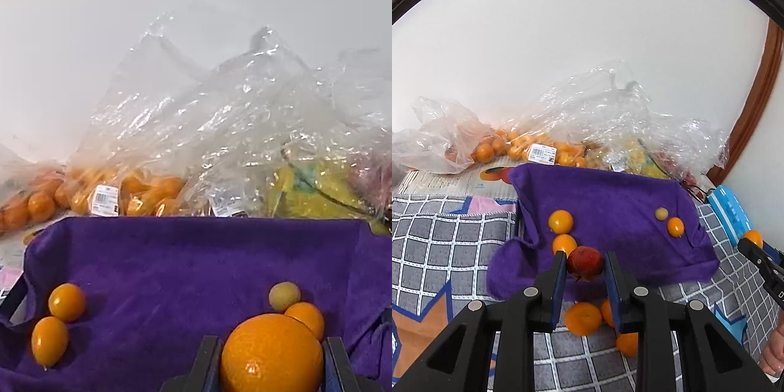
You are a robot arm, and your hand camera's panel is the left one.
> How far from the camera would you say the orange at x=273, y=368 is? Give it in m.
Estimated at 0.090 m.
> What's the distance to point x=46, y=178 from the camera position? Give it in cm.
About 52.0 cm.
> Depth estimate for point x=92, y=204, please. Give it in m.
0.474 m from the camera.
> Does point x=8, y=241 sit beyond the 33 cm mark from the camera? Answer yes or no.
Yes.
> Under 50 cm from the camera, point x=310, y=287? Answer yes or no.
Yes.
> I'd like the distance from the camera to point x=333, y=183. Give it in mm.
I'd say 357 mm.
